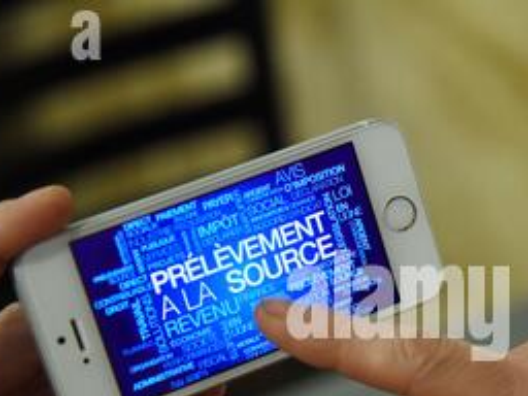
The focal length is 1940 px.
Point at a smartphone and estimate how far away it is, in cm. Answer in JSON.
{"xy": [215, 269], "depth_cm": 58.6}
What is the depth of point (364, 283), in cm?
59.4
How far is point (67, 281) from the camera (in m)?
0.576
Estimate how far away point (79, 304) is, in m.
0.578
